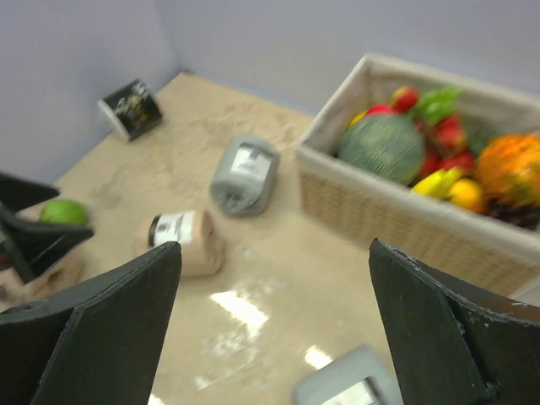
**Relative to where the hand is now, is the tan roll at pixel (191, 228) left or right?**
left

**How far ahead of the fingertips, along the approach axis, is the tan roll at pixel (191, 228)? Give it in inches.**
8.6 in

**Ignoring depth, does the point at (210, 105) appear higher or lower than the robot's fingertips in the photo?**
higher

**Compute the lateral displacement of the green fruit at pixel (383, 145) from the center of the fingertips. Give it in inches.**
right 5.6 in

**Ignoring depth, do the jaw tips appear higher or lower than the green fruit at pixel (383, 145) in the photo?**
lower

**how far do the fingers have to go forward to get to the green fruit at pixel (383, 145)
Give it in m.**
0.262 m

